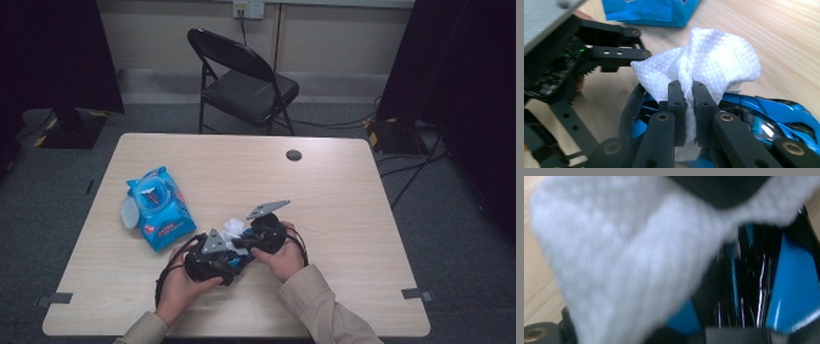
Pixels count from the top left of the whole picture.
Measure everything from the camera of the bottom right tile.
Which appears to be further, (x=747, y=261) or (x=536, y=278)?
(x=536, y=278)

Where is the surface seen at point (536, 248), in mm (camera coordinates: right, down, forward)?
(-61, -5, 127)

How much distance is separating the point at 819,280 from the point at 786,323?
1.6 cm

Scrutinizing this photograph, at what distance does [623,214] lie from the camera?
63mm

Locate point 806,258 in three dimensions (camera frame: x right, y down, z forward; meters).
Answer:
(0.040, -0.001, 0.074)

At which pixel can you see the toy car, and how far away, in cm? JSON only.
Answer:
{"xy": [790, 290], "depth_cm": 7.5}

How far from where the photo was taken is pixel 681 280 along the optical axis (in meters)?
0.060

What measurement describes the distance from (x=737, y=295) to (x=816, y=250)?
2.7 centimetres

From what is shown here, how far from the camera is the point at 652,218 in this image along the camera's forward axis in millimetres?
65

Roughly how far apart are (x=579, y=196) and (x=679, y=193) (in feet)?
0.077

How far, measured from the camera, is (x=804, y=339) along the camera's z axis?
0.199ft

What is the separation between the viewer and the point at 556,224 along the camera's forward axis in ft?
0.210

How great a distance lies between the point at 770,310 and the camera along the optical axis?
0.069m

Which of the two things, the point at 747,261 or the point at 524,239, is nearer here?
the point at 747,261

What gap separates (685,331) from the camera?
0.070 metres

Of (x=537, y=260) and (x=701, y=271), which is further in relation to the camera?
(x=537, y=260)

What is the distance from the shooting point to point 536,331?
5.9 cm
